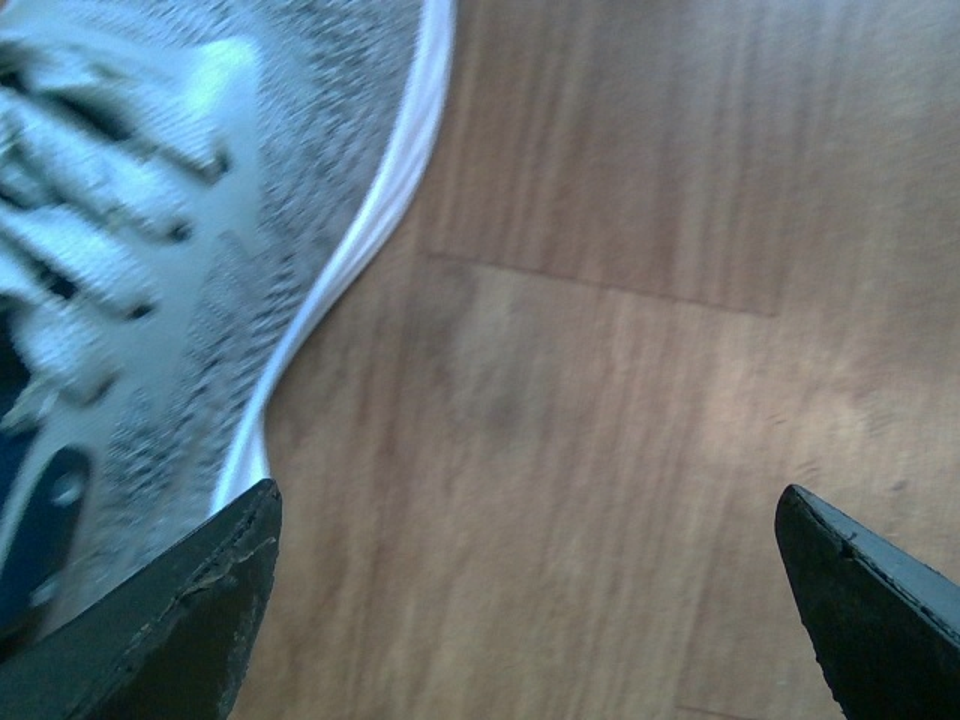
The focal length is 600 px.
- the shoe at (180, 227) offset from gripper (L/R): 5.7cm to the left
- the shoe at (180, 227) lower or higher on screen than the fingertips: higher
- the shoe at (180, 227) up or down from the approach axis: up
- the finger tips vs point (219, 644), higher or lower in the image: higher
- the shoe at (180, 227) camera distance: 9.7cm
